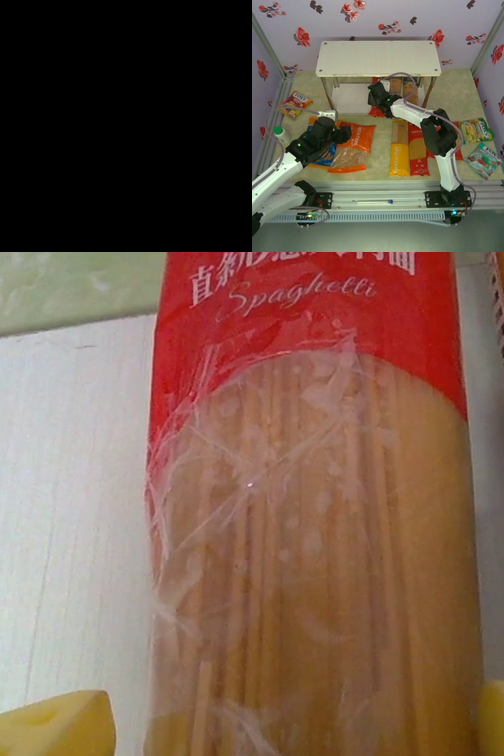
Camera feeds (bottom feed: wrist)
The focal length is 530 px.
The depth of the surface at (260, 689) is 3.5 inches.
The surface at (190, 607) sits 3.9 inches from the camera.
Along the camera's viewing axis, the surface at (204, 460) is 4.4 inches out.
